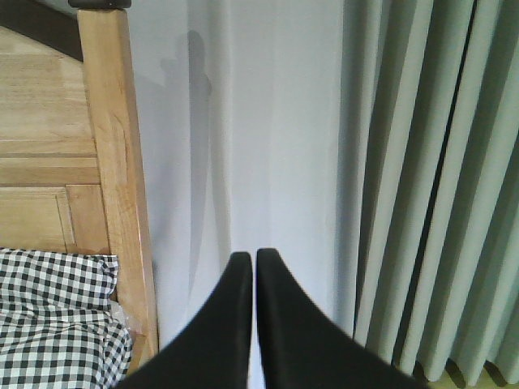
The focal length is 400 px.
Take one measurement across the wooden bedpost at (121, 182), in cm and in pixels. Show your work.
True size ≈ 7.4 cm
Endpoints: (101, 185), (143, 180)
Size in the image = sqrt((143 - 101)^2 + (185 - 180)^2) = 42 px
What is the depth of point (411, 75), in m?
0.841
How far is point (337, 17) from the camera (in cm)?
73.8
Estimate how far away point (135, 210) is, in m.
0.732
